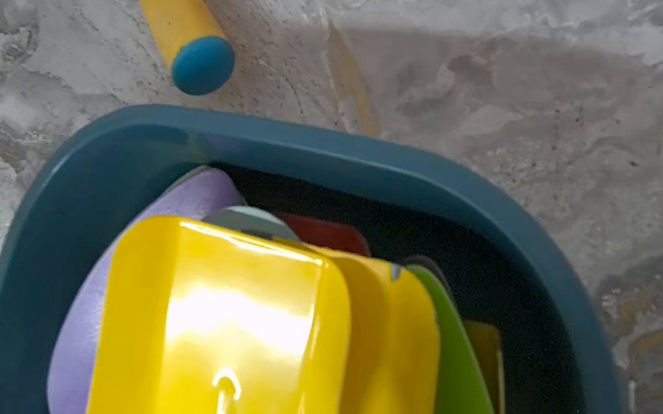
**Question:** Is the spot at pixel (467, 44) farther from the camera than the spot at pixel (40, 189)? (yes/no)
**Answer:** Yes

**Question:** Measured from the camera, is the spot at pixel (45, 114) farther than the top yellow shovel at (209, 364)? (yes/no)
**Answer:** Yes

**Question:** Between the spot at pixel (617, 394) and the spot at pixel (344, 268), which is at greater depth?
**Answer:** The spot at pixel (344, 268)

